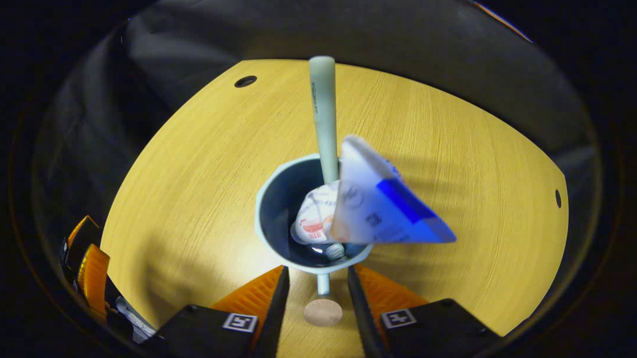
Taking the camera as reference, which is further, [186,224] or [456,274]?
[186,224]

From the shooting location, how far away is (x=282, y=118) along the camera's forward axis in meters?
0.286

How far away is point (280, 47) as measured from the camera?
391mm

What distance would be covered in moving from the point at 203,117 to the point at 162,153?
11.9 centimetres

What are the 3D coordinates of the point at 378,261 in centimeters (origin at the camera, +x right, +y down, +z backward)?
(6.5, 10.0, -17.7)

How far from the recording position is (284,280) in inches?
4.10

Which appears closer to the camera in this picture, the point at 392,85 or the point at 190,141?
the point at 190,141

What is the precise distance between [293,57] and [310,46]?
67mm

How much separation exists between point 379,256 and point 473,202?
16.4 cm

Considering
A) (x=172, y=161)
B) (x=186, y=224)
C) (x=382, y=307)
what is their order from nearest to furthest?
(x=382, y=307) → (x=186, y=224) → (x=172, y=161)

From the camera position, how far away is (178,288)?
0.509 feet

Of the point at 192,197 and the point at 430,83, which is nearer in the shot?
the point at 192,197

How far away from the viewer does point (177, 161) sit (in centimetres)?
25.9

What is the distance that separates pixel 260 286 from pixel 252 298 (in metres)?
0.015

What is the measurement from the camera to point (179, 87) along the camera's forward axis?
0.547m

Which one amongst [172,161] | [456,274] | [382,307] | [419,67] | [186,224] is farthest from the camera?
[419,67]

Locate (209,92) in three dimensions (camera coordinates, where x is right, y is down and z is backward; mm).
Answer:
(-270, -248, -365)

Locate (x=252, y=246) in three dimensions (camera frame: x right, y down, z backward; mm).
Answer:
(-74, 84, -188)

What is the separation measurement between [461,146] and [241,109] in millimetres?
394

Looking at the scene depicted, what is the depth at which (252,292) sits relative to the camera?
8.5 cm

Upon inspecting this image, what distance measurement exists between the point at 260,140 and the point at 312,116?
0.092 metres

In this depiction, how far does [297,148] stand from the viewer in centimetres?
25.2

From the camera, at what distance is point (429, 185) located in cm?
21.5
